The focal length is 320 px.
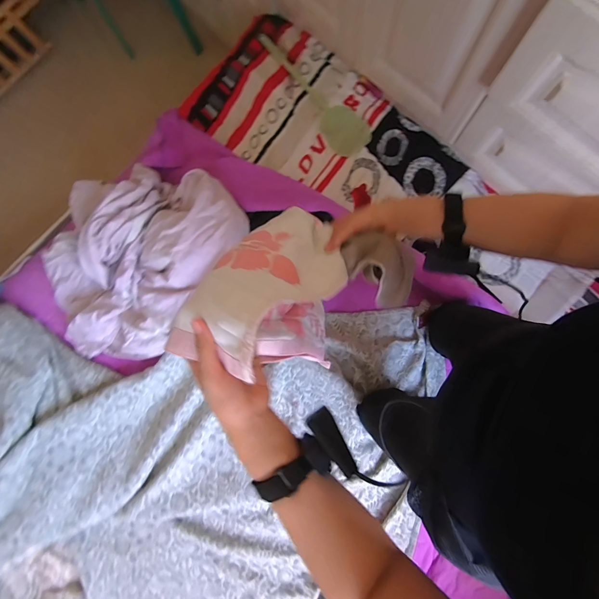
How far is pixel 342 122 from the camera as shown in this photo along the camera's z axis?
93.1cm

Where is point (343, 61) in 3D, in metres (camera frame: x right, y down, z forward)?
(0.126, -0.689, 0.914)

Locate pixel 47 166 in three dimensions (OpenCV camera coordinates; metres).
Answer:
(-1.364, -0.719, 1.708)

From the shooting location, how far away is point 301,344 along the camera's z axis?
548 mm

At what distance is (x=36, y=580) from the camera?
83.4 centimetres

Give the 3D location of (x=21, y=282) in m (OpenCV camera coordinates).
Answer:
(-0.856, -0.051, 0.970)

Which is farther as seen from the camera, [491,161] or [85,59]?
[85,59]

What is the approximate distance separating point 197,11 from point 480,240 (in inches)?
58.55

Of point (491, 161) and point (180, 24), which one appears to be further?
point (180, 24)

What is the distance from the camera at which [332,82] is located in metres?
0.931

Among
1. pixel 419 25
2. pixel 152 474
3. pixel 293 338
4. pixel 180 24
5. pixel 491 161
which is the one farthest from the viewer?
pixel 180 24

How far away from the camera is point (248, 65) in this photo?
0.981 metres

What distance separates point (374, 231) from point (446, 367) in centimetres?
57.2

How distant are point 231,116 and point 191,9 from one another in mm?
675

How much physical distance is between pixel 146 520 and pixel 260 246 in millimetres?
849

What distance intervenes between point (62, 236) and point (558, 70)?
3.937ft

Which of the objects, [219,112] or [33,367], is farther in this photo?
[219,112]

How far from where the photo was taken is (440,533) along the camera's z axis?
1.449 feet

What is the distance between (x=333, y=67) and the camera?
925 mm

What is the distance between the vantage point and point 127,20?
1.316 meters

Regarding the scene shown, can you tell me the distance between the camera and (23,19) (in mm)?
1309

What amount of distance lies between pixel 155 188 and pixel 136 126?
1208 millimetres

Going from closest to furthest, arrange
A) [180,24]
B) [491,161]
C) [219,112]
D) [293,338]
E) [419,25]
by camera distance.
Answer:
[293,338] < [419,25] < [491,161] < [219,112] < [180,24]
